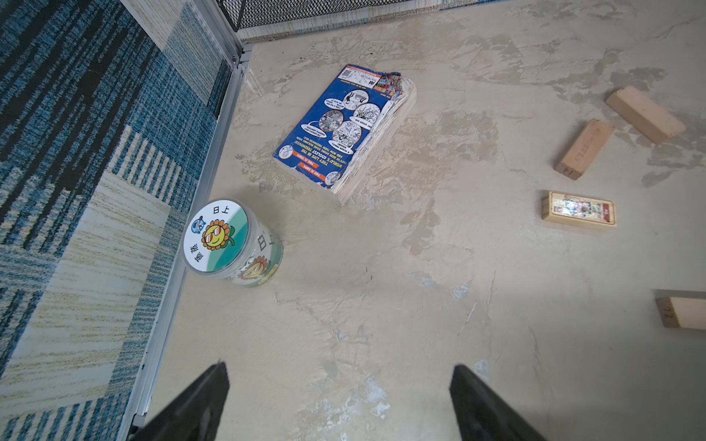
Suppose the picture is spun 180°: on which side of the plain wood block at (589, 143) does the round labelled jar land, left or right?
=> right
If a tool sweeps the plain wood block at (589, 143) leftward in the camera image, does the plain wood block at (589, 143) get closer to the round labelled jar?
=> yes
